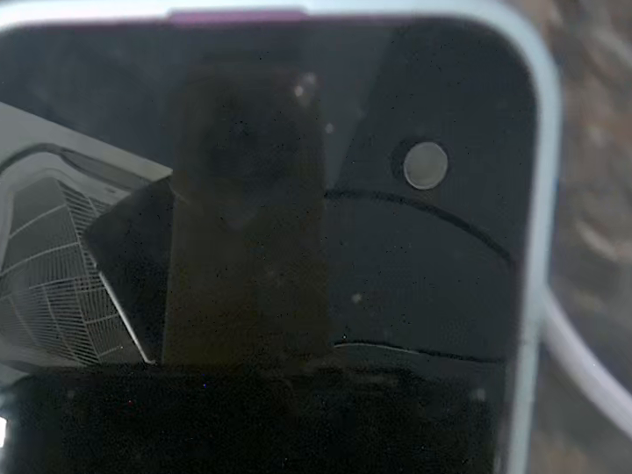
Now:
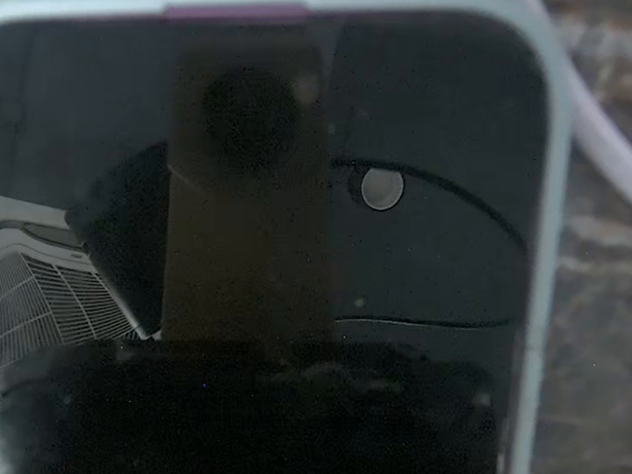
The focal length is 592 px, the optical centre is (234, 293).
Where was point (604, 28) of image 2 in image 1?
out of view
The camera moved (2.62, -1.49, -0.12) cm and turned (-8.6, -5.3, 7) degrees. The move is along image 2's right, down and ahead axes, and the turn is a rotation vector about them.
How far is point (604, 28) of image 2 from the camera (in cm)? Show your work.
Same point in image 1: out of view, so can't triangulate
Depth ~ 7.0 cm
